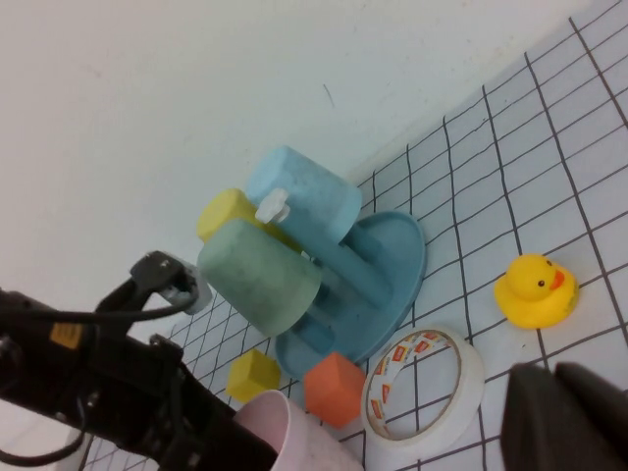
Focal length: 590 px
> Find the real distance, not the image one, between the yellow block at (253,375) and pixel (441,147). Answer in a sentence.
My estimate is 295 mm.
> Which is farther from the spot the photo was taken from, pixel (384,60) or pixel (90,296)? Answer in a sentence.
That would be pixel (90,296).
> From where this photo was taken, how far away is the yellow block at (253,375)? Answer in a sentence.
It's about 557 mm away.
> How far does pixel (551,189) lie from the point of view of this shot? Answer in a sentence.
The depth is 456 mm.
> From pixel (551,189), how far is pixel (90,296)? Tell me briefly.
roughly 652 mm
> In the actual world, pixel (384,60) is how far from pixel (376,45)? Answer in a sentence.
I get 18 mm.
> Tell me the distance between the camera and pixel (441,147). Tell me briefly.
608 mm, roughly.
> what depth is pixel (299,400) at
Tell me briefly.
About 530 mm from the camera.
